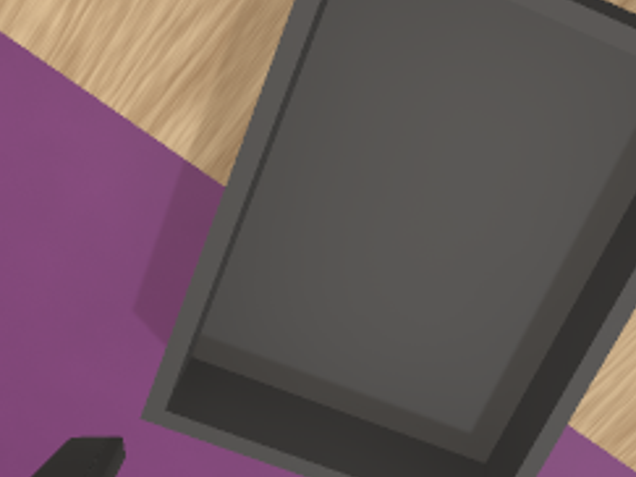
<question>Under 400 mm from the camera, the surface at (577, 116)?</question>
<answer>Yes.</answer>
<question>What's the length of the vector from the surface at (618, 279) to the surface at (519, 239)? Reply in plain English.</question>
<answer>That's roughly 31 mm.</answer>
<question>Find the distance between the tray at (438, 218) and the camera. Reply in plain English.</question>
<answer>I'd estimate 236 mm.</answer>
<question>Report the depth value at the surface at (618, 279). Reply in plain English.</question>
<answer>Around 215 mm.</answer>
